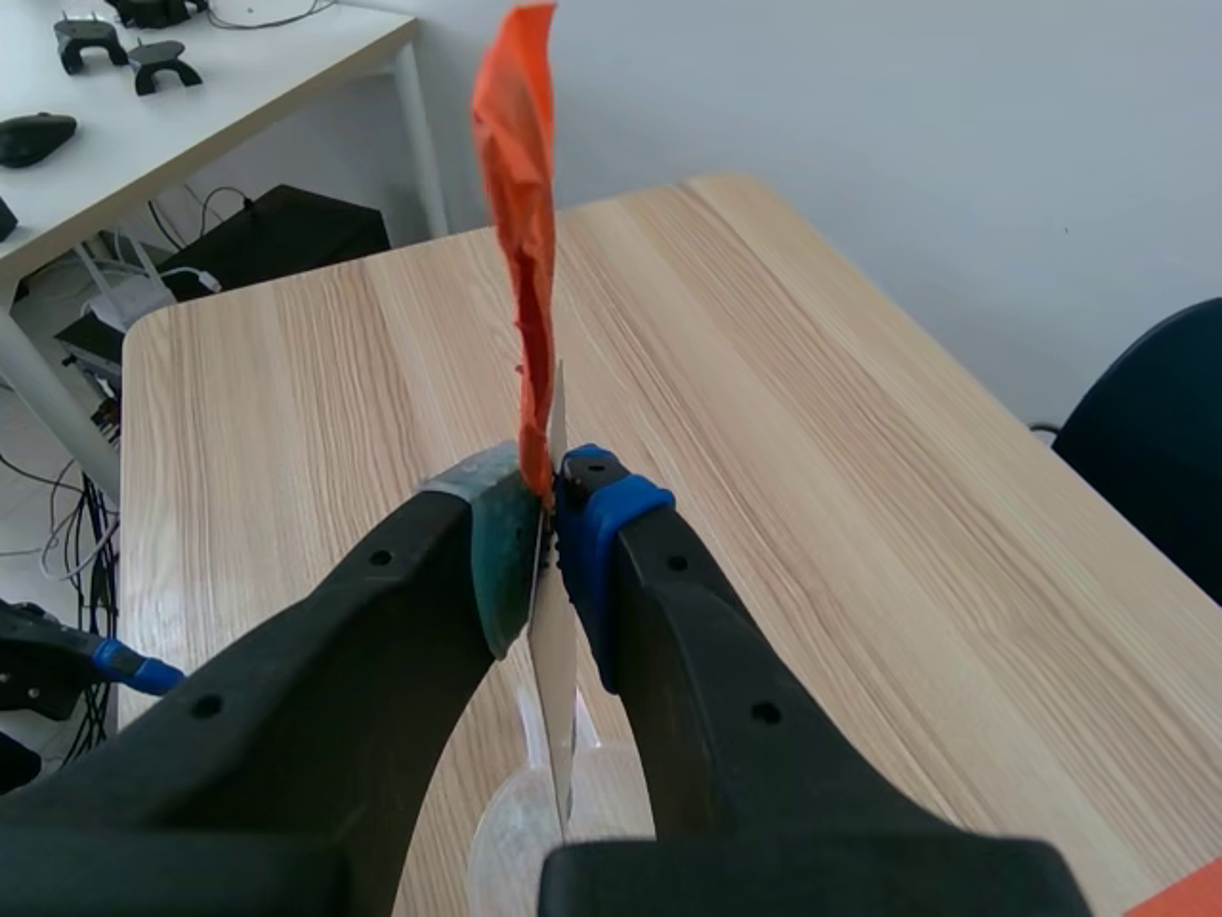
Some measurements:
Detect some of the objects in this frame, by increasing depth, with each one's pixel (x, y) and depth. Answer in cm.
- black plastic part: [760, 803], 5.7 cm
- clear plastic object: [518, 828], 30.2 cm
- black chair: [1146, 436], 55.9 cm
- white desk: [126, 148], 84.0 cm
- black plastic part: [147, 60], 92.1 cm
- black plastic part: [73, 37], 96.9 cm
- white power adapter: [136, 297], 107.5 cm

